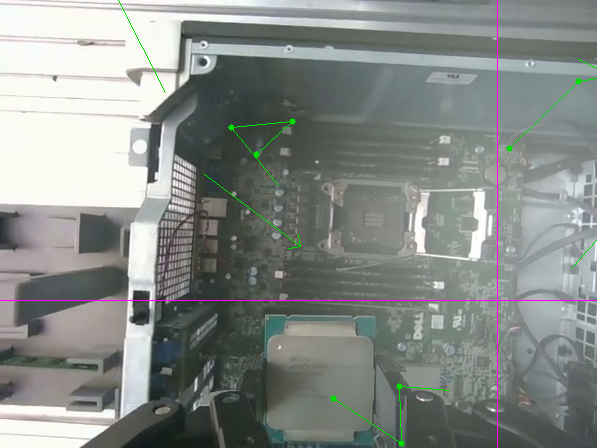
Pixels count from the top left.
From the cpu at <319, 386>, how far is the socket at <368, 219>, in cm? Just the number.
23.5

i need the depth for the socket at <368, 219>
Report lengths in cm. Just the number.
35.9

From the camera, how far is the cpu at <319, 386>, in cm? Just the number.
14.3

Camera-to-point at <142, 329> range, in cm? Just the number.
21.2

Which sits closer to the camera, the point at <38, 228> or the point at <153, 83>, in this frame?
point at <153, 83>

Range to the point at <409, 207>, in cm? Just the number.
35.7

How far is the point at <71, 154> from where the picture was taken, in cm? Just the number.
38.6

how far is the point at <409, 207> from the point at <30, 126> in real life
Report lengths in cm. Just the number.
40.4

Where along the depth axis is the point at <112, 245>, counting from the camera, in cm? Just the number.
37.7

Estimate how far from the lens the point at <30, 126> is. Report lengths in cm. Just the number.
38.8

